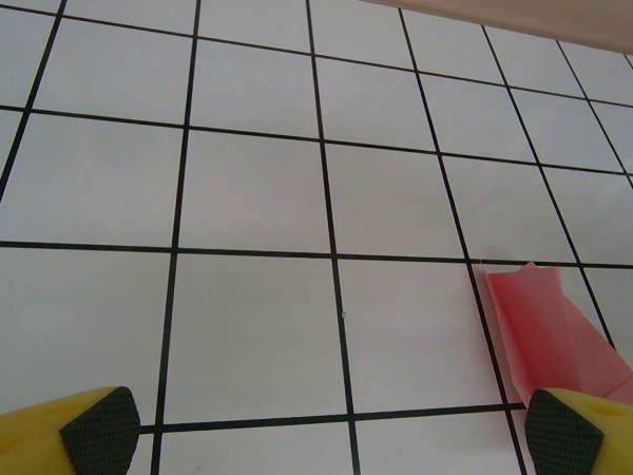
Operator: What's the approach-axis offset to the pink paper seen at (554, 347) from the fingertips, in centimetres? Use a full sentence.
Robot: Projected onto the approach axis, the distance from the fingertips to the pink paper comes to 14.8 centimeters.
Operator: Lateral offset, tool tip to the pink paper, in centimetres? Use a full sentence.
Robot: To be in line with the pink paper, the fingertips should slide 14.7 centimeters right.
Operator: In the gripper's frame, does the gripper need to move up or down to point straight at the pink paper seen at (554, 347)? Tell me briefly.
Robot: It's down.
